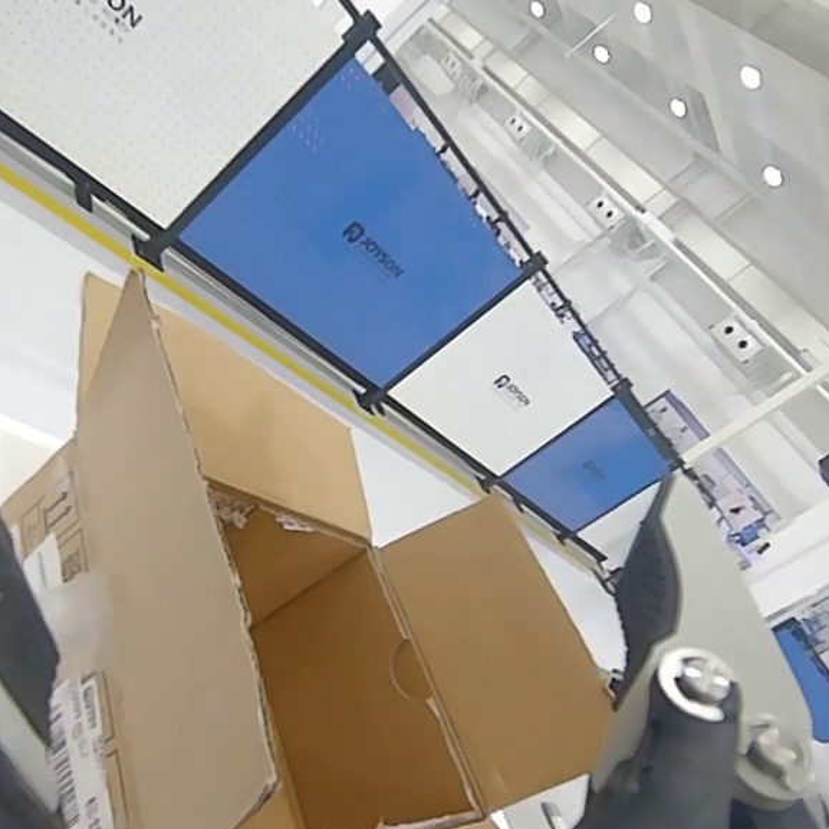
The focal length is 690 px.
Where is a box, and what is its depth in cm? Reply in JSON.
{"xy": [300, 698], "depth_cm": 60.9}
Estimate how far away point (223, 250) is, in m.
2.828
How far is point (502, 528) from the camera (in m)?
0.583
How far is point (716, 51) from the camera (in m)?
6.806
